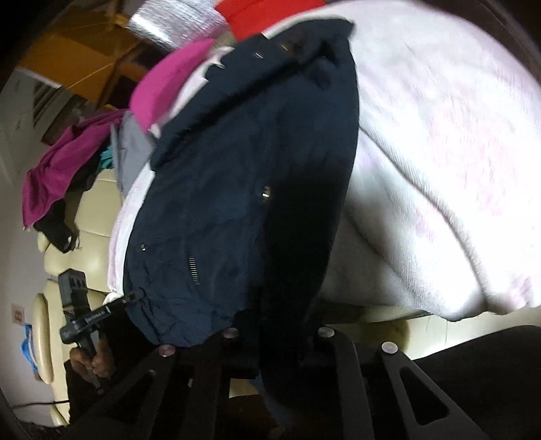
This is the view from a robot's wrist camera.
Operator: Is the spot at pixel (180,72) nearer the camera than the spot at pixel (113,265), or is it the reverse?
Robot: The spot at pixel (180,72), it seems.
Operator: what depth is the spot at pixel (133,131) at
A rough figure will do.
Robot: Roughly 609 millimetres.
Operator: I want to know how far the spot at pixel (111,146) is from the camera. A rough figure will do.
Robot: Approximately 632 millimetres.
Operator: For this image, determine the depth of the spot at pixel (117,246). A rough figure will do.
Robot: The spot at pixel (117,246) sits about 568 millimetres away.
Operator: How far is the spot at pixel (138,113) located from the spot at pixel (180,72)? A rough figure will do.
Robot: It's about 201 millimetres.
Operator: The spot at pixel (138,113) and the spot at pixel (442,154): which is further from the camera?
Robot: The spot at pixel (138,113), I'd say.
